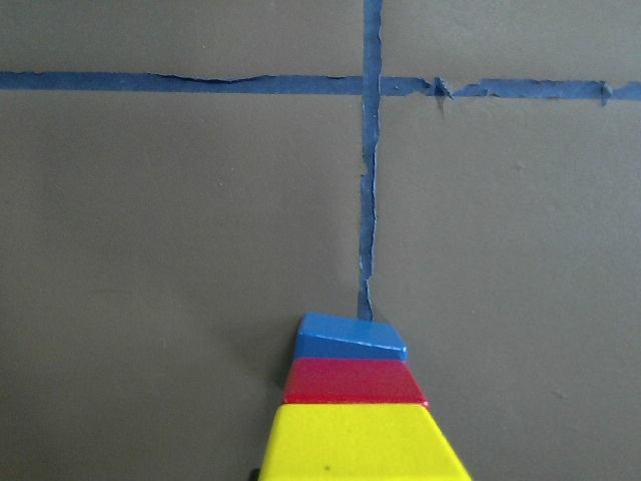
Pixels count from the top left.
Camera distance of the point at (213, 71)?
The distance from the camera to the point at (213, 71) is 25.1 cm.
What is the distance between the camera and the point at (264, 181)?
From the look of it, the point at (264, 181) is 25.3 cm from the camera.
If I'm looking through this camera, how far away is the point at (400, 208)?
In camera coordinates, the point at (400, 208) has a depth of 25.3 cm.
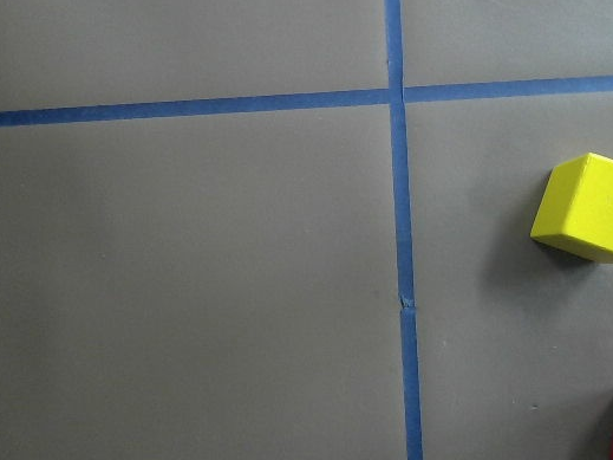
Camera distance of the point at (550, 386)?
The distance from the camera to the point at (550, 386) is 34.4 cm.
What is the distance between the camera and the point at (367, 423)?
From the look of it, the point at (367, 423) is 34.8 cm from the camera.
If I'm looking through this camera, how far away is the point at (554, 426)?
In camera coordinates, the point at (554, 426) has a depth of 34.3 cm.
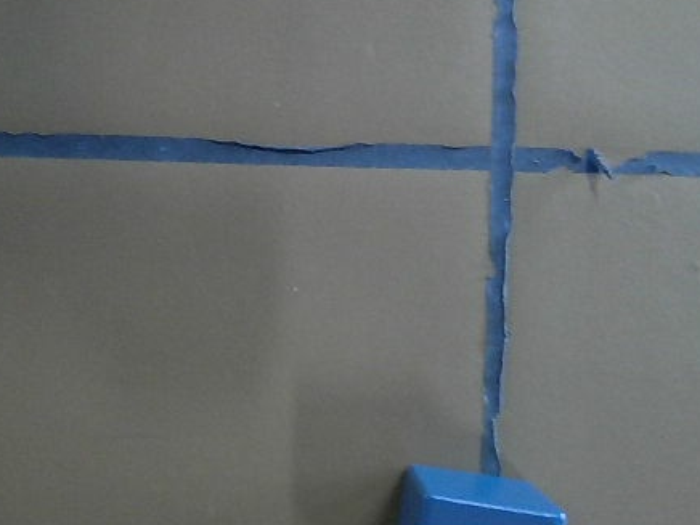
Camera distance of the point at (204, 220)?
The distance from the camera to the point at (204, 220) is 29.7 cm.
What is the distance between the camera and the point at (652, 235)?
From the look of it, the point at (652, 235) is 30.5 cm from the camera.
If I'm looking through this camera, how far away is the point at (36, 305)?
In camera coordinates, the point at (36, 305) has a depth of 29.2 cm.
